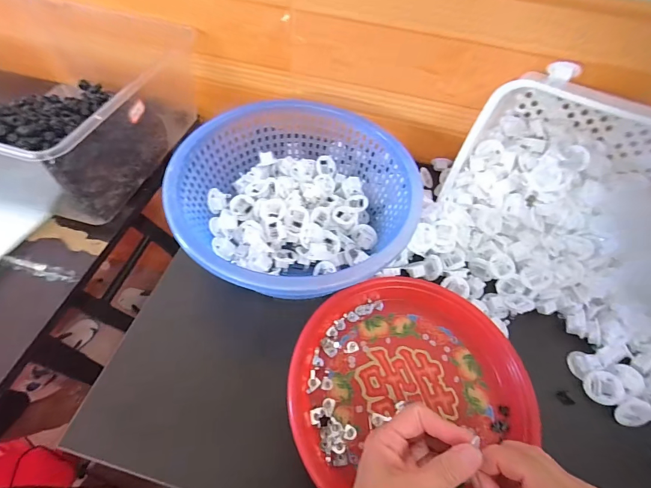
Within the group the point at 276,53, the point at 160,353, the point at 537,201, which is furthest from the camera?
the point at 276,53

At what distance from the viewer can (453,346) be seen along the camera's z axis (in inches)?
15.11

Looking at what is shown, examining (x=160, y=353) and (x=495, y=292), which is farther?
(x=495, y=292)

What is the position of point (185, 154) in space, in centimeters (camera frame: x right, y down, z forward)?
(-15.9, -10.2, 38.0)

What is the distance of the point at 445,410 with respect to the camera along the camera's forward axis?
1.129ft

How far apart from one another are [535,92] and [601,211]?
176 millimetres

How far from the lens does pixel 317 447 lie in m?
0.312

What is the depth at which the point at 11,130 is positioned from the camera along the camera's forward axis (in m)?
0.432

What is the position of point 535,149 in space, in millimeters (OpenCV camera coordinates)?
(267, -119, 426)

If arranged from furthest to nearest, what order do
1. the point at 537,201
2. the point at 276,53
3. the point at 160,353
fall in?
the point at 276,53 > the point at 537,201 > the point at 160,353

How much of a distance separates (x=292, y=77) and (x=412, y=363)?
442 millimetres

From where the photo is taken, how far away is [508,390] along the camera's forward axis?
352mm

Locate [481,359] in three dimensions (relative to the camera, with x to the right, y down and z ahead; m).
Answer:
(0.178, 0.132, 0.384)

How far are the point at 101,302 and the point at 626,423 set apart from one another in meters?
0.719

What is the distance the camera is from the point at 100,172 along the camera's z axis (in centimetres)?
47.0

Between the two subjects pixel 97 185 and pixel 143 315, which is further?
pixel 97 185

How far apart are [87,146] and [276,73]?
0.949 ft

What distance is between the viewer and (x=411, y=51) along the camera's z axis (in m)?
0.448

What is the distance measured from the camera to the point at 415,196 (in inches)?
14.65

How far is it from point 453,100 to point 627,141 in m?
0.222

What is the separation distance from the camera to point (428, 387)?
355 mm

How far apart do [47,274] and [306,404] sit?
0.341 m

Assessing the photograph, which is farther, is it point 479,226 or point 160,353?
point 479,226
